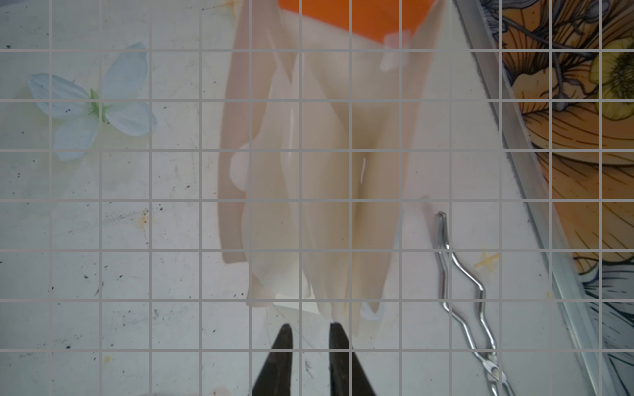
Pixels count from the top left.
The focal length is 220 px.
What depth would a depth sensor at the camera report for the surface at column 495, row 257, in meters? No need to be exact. 0.18 metres
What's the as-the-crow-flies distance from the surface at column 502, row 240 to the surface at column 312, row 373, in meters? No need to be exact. 0.18 metres
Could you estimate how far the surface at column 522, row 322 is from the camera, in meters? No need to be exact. 0.18 metres
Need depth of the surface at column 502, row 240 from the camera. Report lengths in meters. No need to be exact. 0.18 metres
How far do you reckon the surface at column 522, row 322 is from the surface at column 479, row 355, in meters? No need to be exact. 0.04 metres
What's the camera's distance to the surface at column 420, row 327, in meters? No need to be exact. 0.18 metres
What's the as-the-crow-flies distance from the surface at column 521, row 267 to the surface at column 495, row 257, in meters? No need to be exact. 0.02 metres
